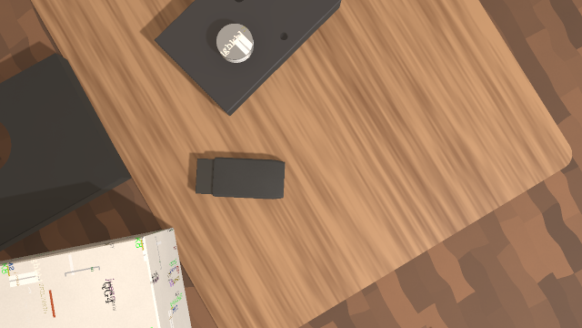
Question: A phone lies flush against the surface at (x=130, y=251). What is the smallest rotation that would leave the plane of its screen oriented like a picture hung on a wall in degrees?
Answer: about 90 degrees

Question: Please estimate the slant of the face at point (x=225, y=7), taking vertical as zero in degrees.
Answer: about 90 degrees

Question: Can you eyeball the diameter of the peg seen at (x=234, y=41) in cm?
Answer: about 2.1 centimetres

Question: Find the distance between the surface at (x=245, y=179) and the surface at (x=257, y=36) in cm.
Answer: about 8.4 centimetres

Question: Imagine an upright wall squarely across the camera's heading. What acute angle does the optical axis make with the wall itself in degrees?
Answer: about 3 degrees

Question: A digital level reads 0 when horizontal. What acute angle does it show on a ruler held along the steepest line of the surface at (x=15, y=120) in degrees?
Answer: about 0 degrees

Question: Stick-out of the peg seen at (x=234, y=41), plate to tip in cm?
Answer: about 0.8 centimetres

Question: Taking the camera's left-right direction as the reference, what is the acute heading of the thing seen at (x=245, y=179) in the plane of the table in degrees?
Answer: about 3 degrees

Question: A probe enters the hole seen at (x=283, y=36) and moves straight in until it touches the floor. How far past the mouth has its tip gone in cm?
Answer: about 0.3 centimetres

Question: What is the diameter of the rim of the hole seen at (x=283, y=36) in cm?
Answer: about 0.5 centimetres

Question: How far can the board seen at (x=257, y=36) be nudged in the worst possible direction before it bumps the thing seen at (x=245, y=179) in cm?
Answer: about 2.6 centimetres

